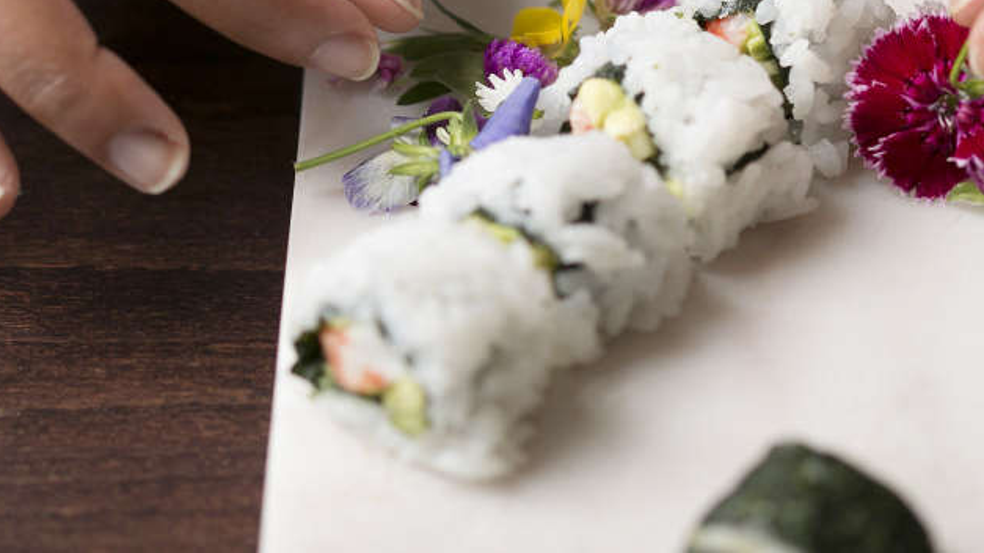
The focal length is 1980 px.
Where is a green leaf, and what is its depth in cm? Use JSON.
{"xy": [435, 44], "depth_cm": 34.8}
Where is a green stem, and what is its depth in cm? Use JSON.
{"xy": [375, 140], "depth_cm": 32.5}
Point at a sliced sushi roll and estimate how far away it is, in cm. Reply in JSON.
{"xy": [438, 341], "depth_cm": 27.9}
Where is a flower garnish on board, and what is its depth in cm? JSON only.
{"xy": [959, 118], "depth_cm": 31.2}
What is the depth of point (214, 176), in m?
0.35
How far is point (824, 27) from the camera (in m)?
0.32
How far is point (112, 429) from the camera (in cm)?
31.3
